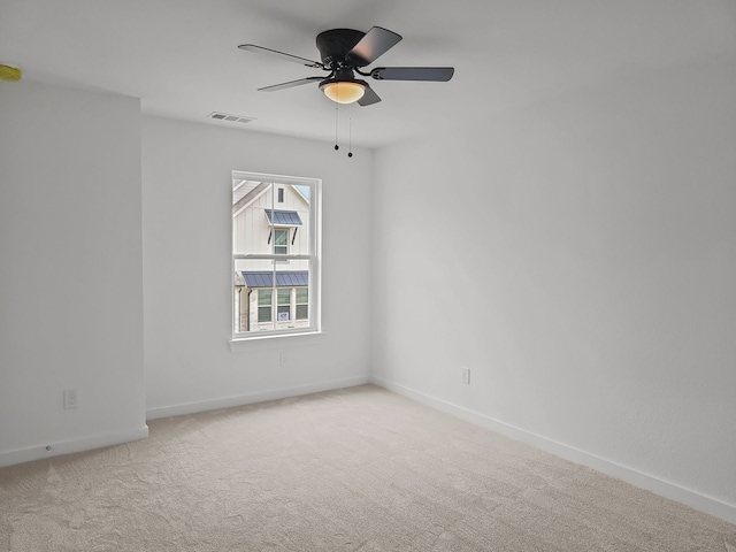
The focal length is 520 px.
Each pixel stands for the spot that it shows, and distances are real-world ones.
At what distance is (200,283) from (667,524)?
12.1 ft

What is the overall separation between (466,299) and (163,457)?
8.47 ft

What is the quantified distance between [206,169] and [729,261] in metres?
3.81

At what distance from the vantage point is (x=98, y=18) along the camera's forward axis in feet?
7.98

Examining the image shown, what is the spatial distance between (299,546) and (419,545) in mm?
571

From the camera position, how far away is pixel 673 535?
264 cm

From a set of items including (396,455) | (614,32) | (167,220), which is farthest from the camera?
(167,220)

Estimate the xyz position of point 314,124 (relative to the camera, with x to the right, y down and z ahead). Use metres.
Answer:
(-0.45, -1.28, 4.41)

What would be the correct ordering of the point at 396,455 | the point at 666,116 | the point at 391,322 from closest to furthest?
1. the point at 666,116
2. the point at 396,455
3. the point at 391,322

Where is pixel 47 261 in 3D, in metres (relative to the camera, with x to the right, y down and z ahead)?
(-2.12, -0.10, 3.46)

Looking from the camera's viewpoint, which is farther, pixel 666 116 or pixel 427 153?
pixel 427 153

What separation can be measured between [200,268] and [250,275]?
1.64ft

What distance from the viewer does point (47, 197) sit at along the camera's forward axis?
3.45 m

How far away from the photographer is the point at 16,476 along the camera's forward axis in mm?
3199

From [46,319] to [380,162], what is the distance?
10.7ft

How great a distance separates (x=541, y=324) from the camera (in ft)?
12.4

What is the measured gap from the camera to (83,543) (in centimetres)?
250

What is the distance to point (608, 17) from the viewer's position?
2373mm

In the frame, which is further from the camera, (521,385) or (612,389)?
(521,385)

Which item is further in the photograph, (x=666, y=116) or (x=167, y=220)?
(x=167, y=220)

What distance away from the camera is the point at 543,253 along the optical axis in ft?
12.3

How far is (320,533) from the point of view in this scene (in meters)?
2.61

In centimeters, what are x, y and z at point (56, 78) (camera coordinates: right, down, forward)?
(-196, -124, 329)
